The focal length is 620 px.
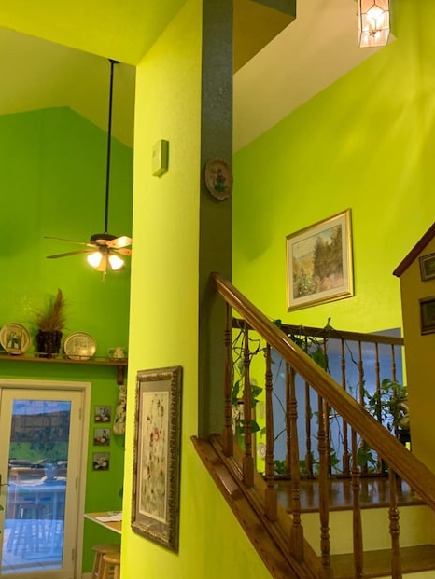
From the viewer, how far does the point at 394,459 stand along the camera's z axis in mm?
1977

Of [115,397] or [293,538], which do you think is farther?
[115,397]

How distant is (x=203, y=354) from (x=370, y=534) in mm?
1130

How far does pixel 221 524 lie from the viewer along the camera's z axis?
8.46ft

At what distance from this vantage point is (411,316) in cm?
361

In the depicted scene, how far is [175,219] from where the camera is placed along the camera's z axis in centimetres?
329

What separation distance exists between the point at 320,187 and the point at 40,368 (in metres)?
3.83

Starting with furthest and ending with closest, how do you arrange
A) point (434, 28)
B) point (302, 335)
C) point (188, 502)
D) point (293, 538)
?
point (434, 28) > point (302, 335) > point (188, 502) > point (293, 538)

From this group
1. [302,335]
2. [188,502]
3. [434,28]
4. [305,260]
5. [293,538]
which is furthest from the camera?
[305,260]

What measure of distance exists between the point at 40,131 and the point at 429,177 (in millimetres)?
4833

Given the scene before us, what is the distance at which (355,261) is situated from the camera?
5.90 meters

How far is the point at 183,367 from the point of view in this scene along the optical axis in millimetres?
3055

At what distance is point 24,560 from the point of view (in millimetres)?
6885

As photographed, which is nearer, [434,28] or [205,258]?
[205,258]

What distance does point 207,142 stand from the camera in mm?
3135

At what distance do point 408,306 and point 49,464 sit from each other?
514cm

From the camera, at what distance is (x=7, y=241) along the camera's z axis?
7.33 metres

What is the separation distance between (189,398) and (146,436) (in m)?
0.48

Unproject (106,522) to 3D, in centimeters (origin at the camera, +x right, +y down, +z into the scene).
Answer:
(-105, 222, 580)

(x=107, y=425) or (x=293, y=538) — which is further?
(x=107, y=425)

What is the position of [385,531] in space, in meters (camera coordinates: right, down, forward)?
(0.79, 1.15, 2.93)

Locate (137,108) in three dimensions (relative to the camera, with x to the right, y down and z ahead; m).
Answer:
(-0.51, -1.14, 3.95)

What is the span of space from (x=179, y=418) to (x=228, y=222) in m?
1.00
